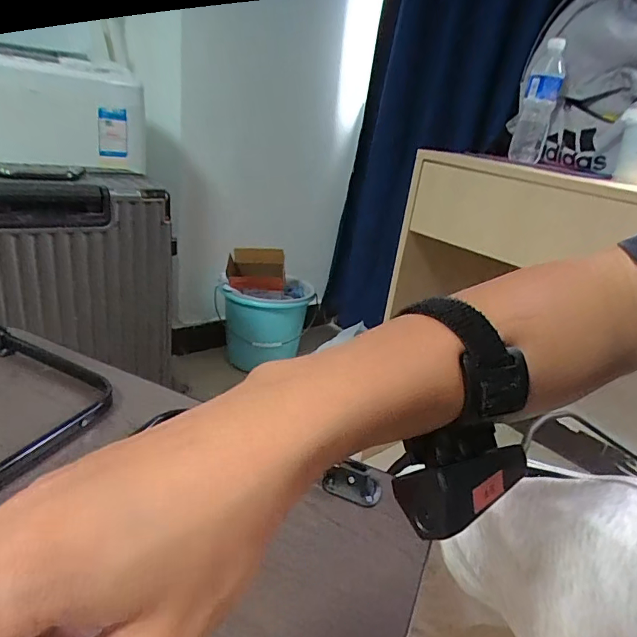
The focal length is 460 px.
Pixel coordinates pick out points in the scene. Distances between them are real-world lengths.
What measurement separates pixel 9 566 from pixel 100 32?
1.900m

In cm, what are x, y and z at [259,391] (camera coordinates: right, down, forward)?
(-2.2, 2.7, 17.1)

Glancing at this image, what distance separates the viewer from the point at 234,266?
1376 mm

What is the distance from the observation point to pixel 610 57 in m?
0.912

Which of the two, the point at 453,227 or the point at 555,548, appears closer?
the point at 555,548

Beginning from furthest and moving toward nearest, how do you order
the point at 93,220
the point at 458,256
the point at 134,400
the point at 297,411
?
the point at 458,256 → the point at 93,220 → the point at 134,400 → the point at 297,411

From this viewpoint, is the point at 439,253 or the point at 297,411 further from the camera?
the point at 439,253

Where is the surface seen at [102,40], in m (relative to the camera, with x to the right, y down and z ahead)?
(-0.741, -0.953, 1.591)

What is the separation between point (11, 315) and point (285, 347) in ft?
2.707

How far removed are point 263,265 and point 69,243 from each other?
689 mm

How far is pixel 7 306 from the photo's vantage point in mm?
830

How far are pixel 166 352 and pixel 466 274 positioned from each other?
37.83 inches

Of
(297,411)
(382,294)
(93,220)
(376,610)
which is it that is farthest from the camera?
(382,294)

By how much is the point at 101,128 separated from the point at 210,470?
1.271 meters

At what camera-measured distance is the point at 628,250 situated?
9.82 inches

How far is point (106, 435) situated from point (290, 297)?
0.988 m

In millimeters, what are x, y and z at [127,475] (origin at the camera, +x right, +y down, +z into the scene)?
(-57, 47, 139)

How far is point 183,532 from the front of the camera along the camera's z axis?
13.0 centimetres

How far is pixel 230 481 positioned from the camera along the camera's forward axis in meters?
0.141

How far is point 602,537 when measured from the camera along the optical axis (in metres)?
0.352

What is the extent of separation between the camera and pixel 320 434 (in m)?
0.158

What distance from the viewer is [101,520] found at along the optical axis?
126 mm
